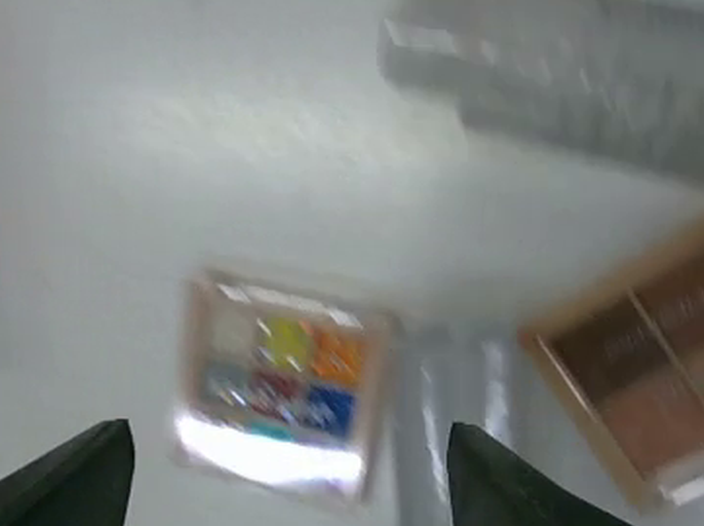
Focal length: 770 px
Q: Relative to the brown palette at (691,349), where is the multicoloured palette at (279,412) along the camera's left/right, up/down and forward/back axes? Measure in m.
A: 0.12 m left, 0.02 m down and 0.05 m forward
Q: Would a 0.1 m gap between the fingers be wide enough for the multicoloured palette at (279,412)? Write 1 for yes and 0 for no.
A: 1
